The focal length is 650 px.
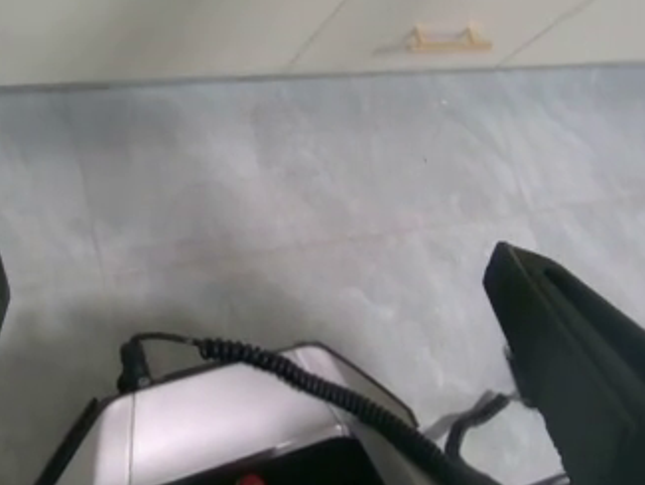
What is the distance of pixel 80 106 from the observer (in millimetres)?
833

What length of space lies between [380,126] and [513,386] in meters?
0.468

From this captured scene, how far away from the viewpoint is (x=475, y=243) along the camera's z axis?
1.132 meters

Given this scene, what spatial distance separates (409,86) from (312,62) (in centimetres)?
31.4

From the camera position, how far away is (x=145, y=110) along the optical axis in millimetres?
882

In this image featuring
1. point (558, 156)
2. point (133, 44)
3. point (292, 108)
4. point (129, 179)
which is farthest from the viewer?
point (558, 156)

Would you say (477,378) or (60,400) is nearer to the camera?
(60,400)

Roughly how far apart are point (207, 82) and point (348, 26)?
236mm

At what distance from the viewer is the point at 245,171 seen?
3.083ft

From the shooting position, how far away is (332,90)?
105.9 centimetres

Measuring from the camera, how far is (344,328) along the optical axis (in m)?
0.955

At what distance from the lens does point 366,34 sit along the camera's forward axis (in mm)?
853

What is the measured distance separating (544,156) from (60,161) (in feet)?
2.871

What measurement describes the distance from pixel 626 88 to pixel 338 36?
2.847ft

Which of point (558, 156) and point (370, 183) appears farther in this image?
point (558, 156)

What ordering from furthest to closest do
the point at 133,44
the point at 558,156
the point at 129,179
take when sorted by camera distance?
the point at 558,156 → the point at 129,179 → the point at 133,44

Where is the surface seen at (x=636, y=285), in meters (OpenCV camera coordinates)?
(0.568, 0.084, 1.306)

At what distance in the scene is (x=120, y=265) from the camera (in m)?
0.805

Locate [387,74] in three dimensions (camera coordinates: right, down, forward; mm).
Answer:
(101, -274, 1127)

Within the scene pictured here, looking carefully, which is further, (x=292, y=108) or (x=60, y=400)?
(x=292, y=108)

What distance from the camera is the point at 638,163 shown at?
4.635 ft

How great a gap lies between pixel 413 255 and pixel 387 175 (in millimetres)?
133

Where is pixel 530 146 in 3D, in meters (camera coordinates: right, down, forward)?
(0.366, -0.169, 1.267)
